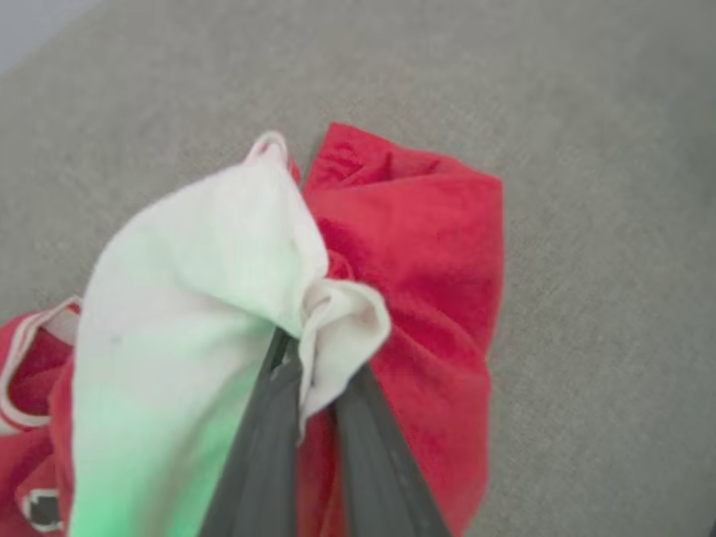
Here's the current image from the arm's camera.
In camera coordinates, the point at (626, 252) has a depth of 21.7 centimeters.
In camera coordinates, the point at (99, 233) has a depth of 16.4 centimeters.
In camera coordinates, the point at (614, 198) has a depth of 22.3 centimeters.
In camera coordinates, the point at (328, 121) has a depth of 19.7 centimeters.
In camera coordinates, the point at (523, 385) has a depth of 18.7 centimeters.
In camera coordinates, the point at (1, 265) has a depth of 15.5 centimeters.
